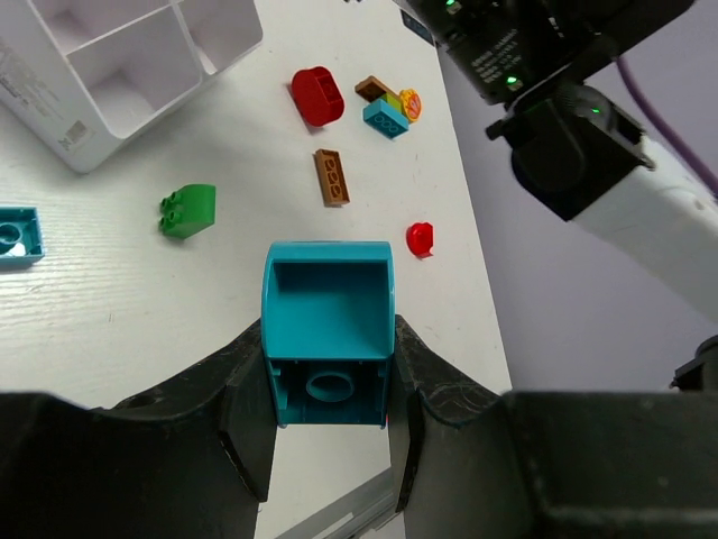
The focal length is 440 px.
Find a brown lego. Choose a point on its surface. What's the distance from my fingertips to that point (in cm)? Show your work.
Where the fingertips would meet: at (334, 323), depth ~ 14.9 cm
Brown lego: at (334, 193), depth ~ 51.0 cm
Forward = object depth - fingertip depth = 51.0 - 14.9 = 36.1 cm
Right of the fingertips ~ -1.3 cm
Down from the fingertips ~ -10.9 cm
Distance = sqrt(forward**2 + right**2 + down**2) = sqrt(36.1**2 + (-1.3)**2 + (-10.9)**2) = 37.7 cm
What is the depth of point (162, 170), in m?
0.365
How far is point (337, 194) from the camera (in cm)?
51.1
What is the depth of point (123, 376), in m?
0.311
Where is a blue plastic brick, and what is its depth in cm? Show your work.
Location: (328, 292)
Edge pixels: (261, 333), (394, 333)
Size in pixels = 394 - 261 = 133 px
True size ~ 3.5 cm
Distance = focal length * true size / size in pixels = 440 * 3.5 / 133 = 11.6 cm
